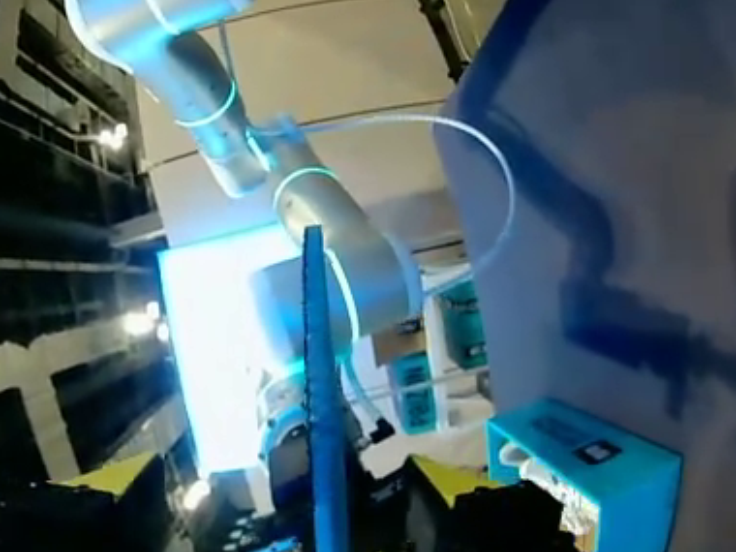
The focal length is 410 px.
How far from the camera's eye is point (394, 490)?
8.99 inches

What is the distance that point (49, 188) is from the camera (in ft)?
14.16

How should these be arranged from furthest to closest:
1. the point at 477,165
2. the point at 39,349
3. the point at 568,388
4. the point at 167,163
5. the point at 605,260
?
the point at 39,349, the point at 167,163, the point at 477,165, the point at 568,388, the point at 605,260

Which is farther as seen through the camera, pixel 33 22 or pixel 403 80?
pixel 33 22

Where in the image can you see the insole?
[328,467]

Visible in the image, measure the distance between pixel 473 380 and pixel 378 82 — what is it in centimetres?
172.0

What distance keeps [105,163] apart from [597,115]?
7.20 m

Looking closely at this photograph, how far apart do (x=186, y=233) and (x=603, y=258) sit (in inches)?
78.31

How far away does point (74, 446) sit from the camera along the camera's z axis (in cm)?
393.0

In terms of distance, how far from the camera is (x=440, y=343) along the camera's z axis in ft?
6.44

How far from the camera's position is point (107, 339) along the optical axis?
5.14 m

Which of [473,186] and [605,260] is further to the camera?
[473,186]

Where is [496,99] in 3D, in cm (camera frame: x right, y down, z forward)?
(24.3, -31.3, 66.6)

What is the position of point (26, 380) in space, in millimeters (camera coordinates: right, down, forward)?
(-3922, 1193, 3423)

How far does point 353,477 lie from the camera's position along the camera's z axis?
0.787 feet

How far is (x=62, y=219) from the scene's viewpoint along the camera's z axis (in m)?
4.54

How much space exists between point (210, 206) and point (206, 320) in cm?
67.8

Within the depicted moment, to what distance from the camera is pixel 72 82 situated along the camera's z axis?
493.8 cm
